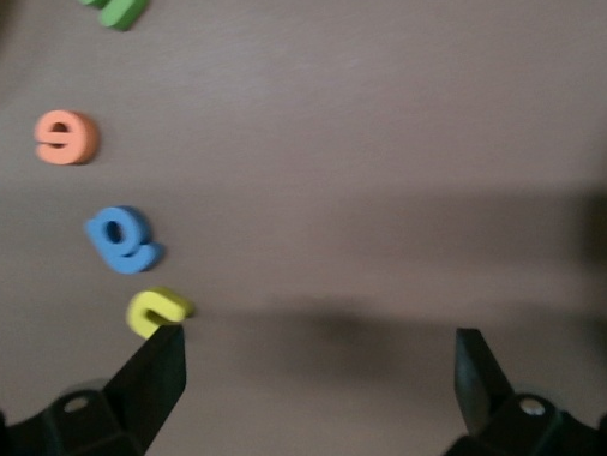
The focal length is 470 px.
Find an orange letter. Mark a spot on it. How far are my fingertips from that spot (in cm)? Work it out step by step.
Where the fingertips would meet: at (323, 338), depth ≈ 16.4 cm
Orange letter: at (67, 135), depth ≈ 21.6 cm
Ahead = object depth - fingertip depth = 21.6 - 16.4 = 5.2 cm
Right of the fingertips ≈ -12.3 cm
Down from the fingertips ≈ -7.6 cm
Total distance = √(ahead² + right² + down²) = √(5.2² + (-12.3)² + (-7.6)²) = 15.4 cm
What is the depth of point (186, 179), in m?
0.22
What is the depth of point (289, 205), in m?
0.21
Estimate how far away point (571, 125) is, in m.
0.19
